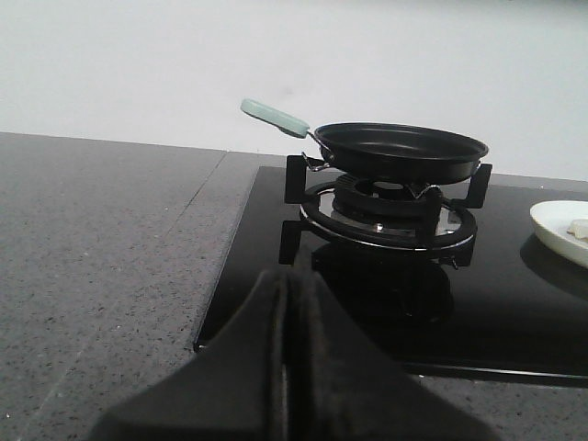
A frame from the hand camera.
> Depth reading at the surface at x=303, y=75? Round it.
About 70 centimeters.
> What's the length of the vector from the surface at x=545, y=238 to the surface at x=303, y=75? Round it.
About 43 centimeters.
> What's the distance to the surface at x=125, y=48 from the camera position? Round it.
About 68 centimeters.
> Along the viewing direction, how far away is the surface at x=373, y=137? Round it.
About 52 centimeters.
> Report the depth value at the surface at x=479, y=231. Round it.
About 46 centimeters.
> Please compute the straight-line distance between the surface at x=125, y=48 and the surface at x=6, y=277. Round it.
About 47 centimeters.
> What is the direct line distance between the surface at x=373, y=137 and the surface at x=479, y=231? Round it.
About 16 centimeters.
